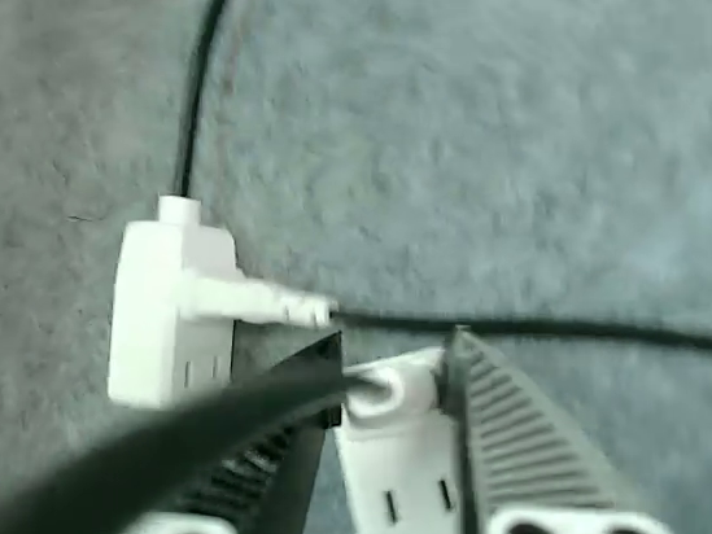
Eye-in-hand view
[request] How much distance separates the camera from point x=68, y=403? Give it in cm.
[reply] 19.5 cm
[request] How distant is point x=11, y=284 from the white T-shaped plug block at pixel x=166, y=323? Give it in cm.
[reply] 9.3 cm
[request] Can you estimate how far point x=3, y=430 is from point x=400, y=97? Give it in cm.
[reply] 18.2 cm
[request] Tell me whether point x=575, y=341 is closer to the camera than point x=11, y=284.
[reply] yes
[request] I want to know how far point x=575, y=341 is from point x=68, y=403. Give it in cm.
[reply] 16.0 cm
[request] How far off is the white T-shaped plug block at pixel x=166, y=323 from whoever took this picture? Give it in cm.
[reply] 13.9 cm
